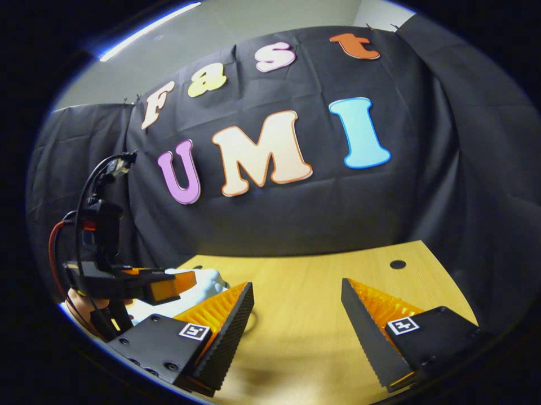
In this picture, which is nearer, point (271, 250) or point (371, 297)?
point (371, 297)

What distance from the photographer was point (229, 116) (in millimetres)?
645

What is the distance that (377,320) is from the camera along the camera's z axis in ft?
0.218

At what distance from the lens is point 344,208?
58.7cm

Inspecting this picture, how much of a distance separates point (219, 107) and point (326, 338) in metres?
0.953

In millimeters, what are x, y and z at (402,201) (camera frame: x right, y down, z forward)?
(463, -8, 511)

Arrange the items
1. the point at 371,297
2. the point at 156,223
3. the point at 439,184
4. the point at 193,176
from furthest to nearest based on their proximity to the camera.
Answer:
the point at 156,223
the point at 193,176
the point at 439,184
the point at 371,297

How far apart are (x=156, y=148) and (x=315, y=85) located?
0.842 meters

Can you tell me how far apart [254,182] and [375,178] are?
0.435m

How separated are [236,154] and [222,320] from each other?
25.93 inches

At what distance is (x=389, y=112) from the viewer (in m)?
0.454

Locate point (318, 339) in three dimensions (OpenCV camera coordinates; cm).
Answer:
(9.3, 34.9, 27.6)

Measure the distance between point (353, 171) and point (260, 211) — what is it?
1.254 ft

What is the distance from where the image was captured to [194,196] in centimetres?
75.3

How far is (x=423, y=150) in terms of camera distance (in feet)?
1.444

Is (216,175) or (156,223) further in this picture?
(156,223)

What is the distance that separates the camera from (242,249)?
77.4cm

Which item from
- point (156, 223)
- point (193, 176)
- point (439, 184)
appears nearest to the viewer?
point (439, 184)

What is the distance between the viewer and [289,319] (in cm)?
36.9

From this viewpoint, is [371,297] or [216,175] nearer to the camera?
[371,297]

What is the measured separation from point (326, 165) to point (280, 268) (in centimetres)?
46.1

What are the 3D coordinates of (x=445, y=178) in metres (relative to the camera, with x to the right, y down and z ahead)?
(0.662, -0.117, 0.432)

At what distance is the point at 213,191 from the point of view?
28.87 inches
